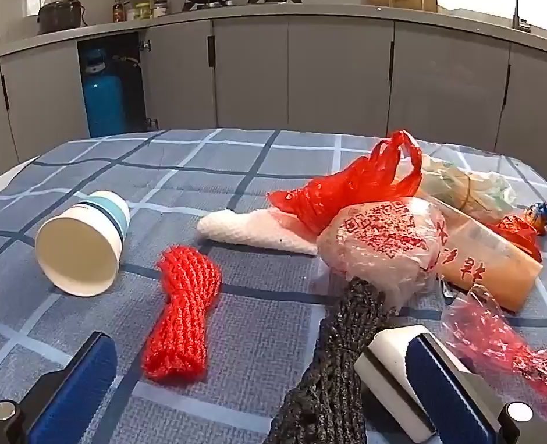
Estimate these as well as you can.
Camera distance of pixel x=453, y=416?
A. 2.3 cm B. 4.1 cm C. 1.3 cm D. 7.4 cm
D.
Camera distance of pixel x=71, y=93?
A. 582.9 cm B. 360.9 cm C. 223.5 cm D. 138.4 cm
D.
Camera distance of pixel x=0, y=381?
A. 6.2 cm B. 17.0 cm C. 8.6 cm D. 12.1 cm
B.
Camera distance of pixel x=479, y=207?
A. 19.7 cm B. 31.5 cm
B.
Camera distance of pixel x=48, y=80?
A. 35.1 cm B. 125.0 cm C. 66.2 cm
B.
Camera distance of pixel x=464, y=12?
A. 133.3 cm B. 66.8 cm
A.
